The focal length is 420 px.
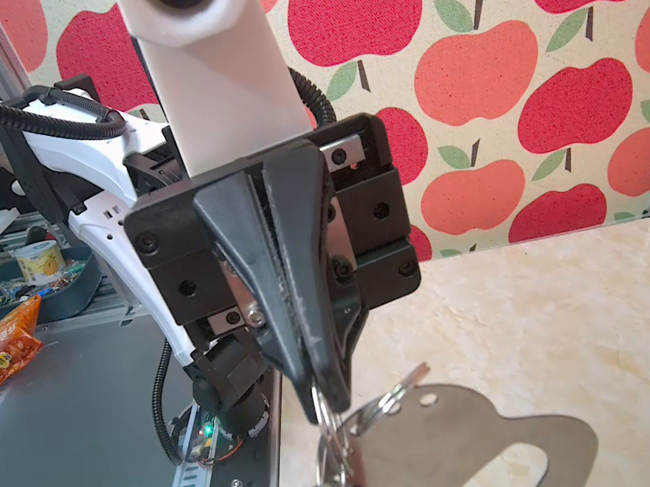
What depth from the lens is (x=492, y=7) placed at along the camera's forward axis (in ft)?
2.030

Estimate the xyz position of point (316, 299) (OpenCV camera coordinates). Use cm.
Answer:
(-0.2, 1.3, 10.3)

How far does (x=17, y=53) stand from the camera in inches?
24.47

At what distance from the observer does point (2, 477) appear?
0.562 meters

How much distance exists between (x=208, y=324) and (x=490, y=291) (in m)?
0.584

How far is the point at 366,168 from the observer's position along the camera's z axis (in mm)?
171

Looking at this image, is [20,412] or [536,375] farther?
[20,412]

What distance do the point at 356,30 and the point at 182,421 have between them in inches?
22.66

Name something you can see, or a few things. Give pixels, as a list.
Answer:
- keyring [329, 447]

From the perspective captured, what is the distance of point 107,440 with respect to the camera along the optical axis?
0.580 meters

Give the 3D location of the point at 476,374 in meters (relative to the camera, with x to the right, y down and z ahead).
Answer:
(0.202, 0.164, 0.550)

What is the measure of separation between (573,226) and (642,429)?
0.445 m

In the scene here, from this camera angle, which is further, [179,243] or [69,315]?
[69,315]

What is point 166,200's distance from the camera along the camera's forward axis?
145mm

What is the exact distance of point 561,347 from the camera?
21.96 inches

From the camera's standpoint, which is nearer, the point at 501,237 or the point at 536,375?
the point at 536,375

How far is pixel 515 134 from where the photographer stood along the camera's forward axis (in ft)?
2.346

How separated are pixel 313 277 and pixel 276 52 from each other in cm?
7.8
